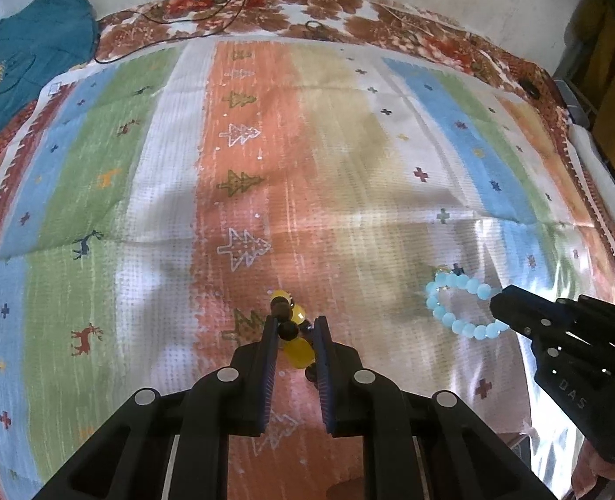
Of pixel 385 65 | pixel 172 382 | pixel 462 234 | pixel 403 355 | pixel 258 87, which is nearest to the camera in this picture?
pixel 172 382

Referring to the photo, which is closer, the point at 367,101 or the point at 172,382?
the point at 172,382

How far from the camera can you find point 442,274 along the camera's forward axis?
0.731 ft

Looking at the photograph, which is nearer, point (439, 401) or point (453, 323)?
point (439, 401)

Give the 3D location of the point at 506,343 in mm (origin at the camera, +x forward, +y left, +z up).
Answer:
(199, -195, -88)

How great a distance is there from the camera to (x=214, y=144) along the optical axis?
24.9 cm

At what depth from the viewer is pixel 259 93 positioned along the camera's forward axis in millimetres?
297

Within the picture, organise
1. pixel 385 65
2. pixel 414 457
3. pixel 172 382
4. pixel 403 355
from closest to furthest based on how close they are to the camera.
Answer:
pixel 414 457 < pixel 172 382 < pixel 403 355 < pixel 385 65

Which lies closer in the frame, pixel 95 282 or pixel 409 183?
pixel 95 282

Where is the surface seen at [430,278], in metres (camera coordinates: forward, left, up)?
(0.220, -0.109, -0.024)

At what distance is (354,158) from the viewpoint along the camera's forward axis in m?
0.266

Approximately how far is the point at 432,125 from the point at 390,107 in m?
0.066

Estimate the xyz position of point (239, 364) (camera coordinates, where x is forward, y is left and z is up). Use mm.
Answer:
(81, 22, -37)

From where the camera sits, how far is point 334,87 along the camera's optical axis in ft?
1.075

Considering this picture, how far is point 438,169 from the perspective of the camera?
28.1cm

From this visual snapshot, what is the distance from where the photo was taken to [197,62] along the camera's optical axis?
1.040ft

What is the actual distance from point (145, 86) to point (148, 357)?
1.180 ft

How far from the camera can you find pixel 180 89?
0.924 feet

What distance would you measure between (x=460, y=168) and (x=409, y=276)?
18.4 cm

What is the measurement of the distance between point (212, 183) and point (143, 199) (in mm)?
66

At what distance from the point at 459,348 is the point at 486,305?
57mm

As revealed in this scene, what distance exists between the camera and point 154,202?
0.685 feet

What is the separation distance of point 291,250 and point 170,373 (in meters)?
0.132
